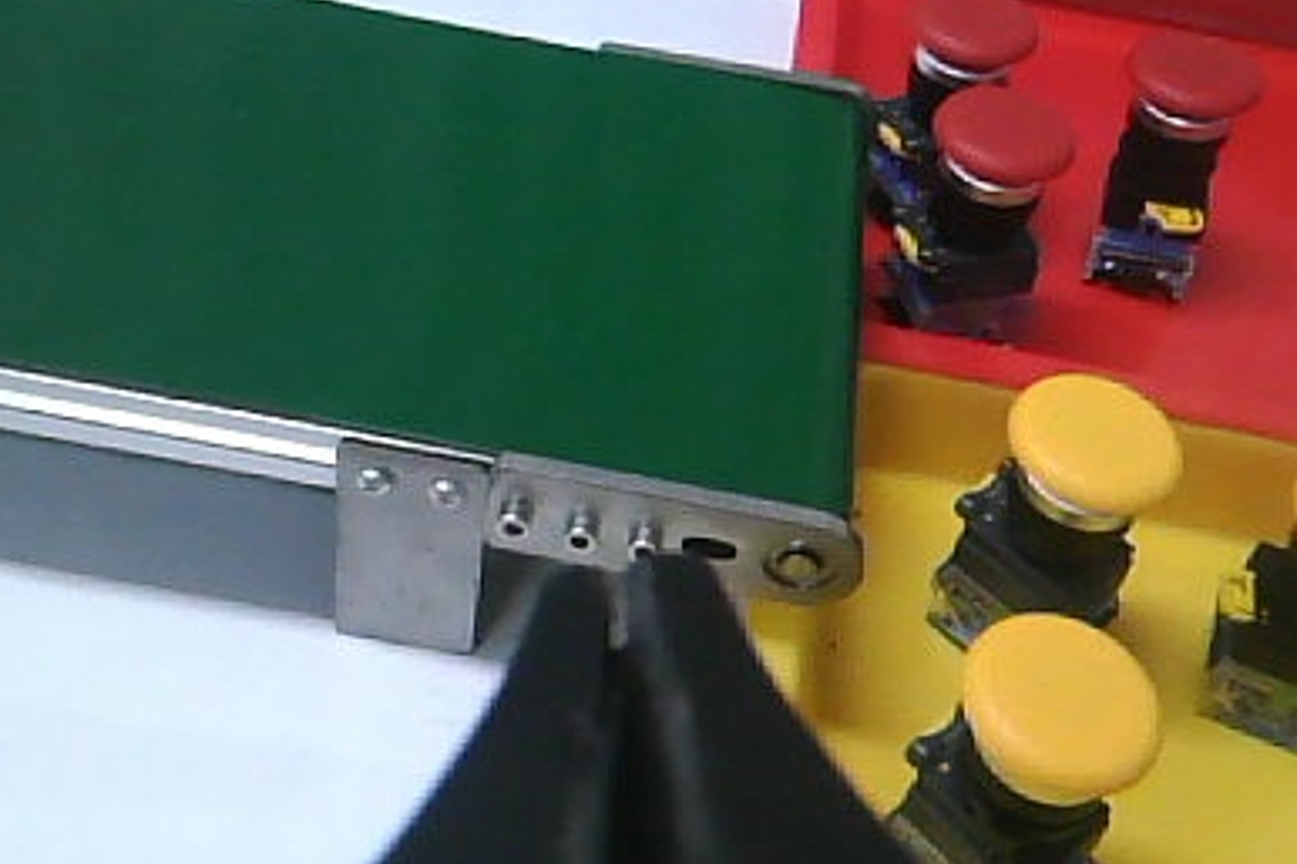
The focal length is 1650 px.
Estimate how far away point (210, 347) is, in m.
0.363
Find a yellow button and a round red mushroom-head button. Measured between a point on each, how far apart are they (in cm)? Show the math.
Yellow button: pixel (1056, 700), depth ≈ 31.0 cm
Round red mushroom-head button: pixel (1207, 79), depth ≈ 46.7 cm
Difference in the image plane ≈ 15.6 cm
Depth difference = 46.7 - 31.0 = 15.7 cm
Distance = sqrt(difference in the image plane^2 + depth difference^2) = sqrt(15.6^2 + 15.7^2) = 22.1 cm
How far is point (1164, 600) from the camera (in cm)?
42.7
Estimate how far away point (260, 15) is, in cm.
45.1
